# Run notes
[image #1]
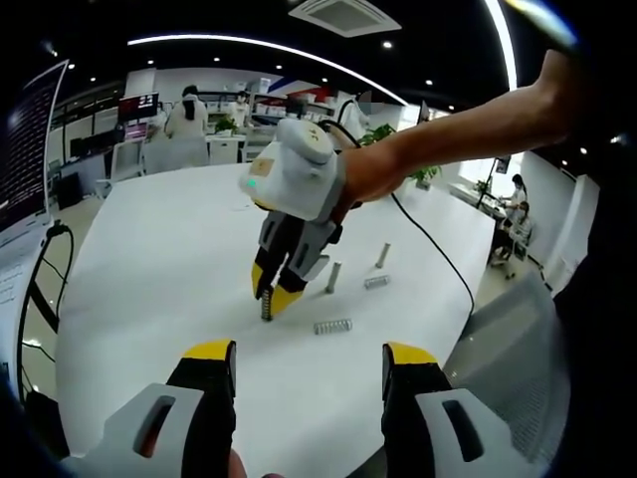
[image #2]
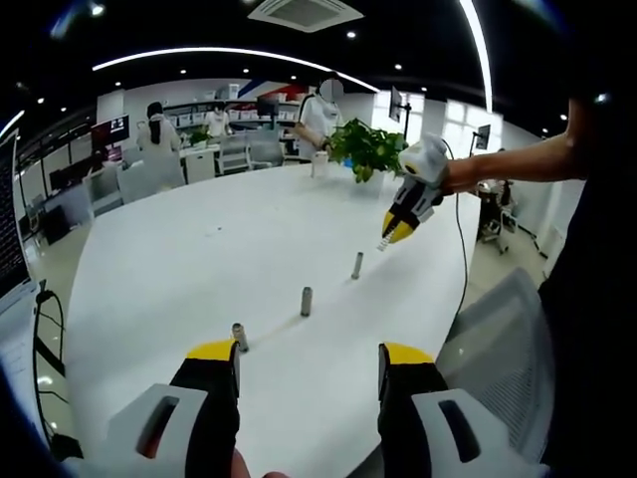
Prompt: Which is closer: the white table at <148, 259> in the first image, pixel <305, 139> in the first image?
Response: pixel <305, 139> in the first image

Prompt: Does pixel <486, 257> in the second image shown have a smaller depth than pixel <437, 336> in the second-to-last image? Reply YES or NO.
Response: NO

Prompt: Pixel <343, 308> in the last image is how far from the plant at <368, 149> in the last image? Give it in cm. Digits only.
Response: 66.7

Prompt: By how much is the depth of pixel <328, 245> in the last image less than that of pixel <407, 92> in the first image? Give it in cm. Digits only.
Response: 362.2

